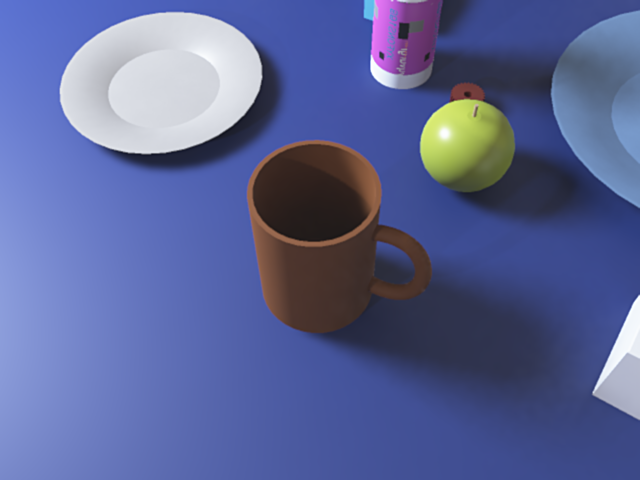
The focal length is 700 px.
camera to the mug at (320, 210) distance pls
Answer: approximately 46.5 cm
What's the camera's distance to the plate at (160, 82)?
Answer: approximately 58.1 cm
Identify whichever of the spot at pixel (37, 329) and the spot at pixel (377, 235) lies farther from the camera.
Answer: the spot at pixel (37, 329)
